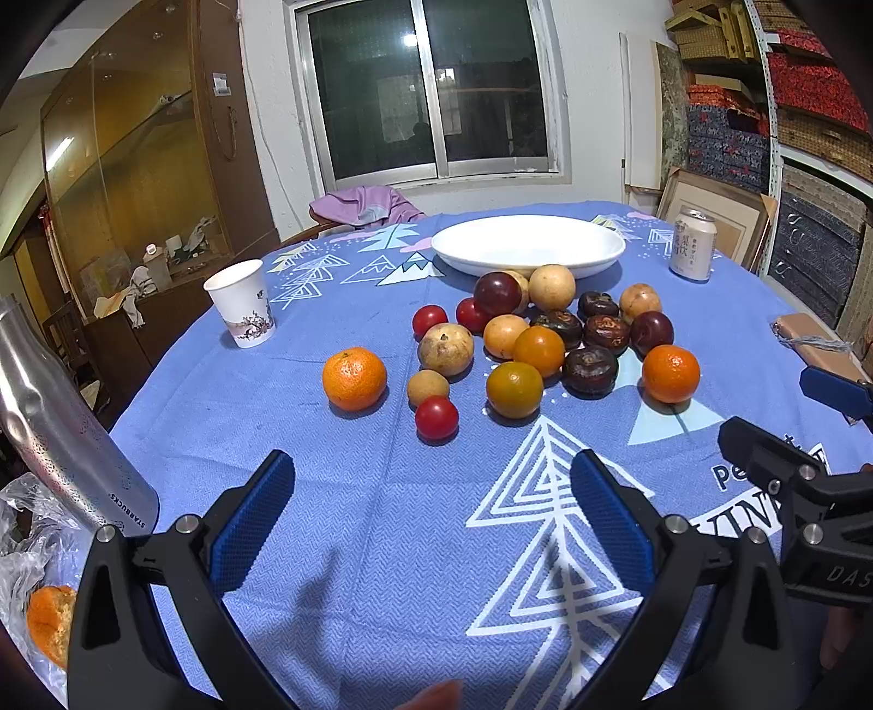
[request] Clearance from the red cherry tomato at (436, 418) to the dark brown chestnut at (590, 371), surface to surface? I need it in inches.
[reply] 3.2 inches
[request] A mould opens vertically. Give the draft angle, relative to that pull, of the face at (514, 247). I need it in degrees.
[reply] 86°
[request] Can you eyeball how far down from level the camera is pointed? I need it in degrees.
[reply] 36°
